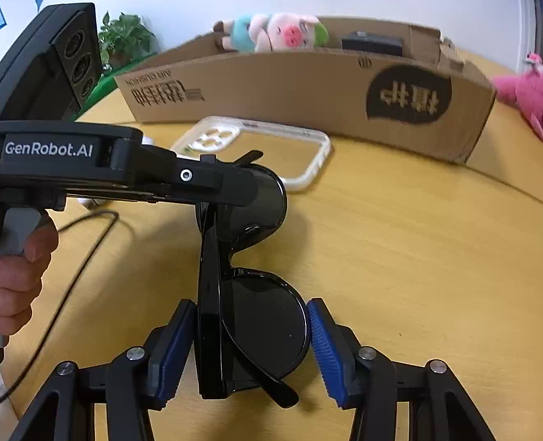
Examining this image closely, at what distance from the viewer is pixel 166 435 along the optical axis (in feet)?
0.291

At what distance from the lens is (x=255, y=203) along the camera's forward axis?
141 mm

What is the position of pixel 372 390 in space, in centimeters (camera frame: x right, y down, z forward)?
(3.0, 4.7, 5.4)

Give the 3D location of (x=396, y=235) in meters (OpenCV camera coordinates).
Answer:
(0.081, 0.009, 0.147)

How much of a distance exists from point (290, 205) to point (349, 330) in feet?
0.347

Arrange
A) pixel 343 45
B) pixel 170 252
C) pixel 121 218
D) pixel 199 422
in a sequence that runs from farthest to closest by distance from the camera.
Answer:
pixel 343 45, pixel 121 218, pixel 170 252, pixel 199 422

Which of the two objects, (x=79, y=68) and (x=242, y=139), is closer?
(x=79, y=68)

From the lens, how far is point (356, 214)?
163 millimetres

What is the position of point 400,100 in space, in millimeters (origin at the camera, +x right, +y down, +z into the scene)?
(100, -92, 157)

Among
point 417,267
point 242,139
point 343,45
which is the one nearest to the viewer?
point 417,267

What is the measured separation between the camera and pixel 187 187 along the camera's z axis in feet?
0.340

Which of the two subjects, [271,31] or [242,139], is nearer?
[242,139]

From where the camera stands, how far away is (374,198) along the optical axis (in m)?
0.169

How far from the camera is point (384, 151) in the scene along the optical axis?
0.650 ft

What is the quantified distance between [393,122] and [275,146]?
0.108 meters

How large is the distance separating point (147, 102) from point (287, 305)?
32.4cm

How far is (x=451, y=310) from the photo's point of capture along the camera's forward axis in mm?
110

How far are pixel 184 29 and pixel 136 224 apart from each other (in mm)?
1146

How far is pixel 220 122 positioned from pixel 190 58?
0.228 meters

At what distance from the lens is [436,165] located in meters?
0.180

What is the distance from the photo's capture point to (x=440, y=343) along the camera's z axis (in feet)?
0.330

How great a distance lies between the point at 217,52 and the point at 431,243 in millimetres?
491

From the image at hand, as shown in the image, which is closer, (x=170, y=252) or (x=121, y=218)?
(x=170, y=252)
